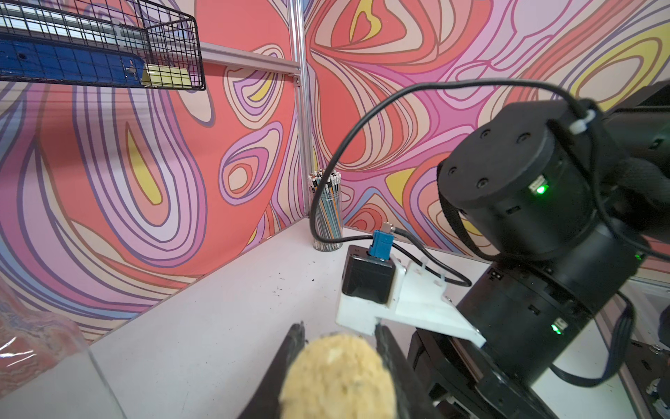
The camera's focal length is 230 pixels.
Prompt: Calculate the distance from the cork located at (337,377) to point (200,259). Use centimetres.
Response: 60.6

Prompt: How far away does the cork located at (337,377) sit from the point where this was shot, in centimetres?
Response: 6.7

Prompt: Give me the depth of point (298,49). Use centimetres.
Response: 71.7

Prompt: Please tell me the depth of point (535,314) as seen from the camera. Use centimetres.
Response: 14.4

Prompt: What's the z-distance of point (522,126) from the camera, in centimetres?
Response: 13.2

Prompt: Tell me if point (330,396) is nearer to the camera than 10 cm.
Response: yes

